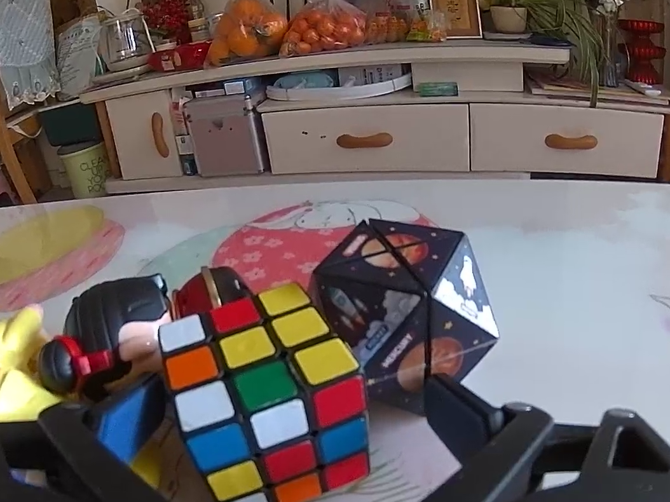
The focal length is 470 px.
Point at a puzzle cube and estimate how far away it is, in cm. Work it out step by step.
Position in the image: (266, 389)
Endpoints: (180, 431), (361, 372)
Size in the image = sqrt((361 - 180)^2 + (431 - 372)^2) = 190 px
Actual size ≈ 4.1 cm
Distance = focal length * actual size / size in the image = 470 * 4.1 / 190 = 10.1 cm
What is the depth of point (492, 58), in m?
0.933
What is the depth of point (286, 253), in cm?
26.7
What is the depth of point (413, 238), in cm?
15.2
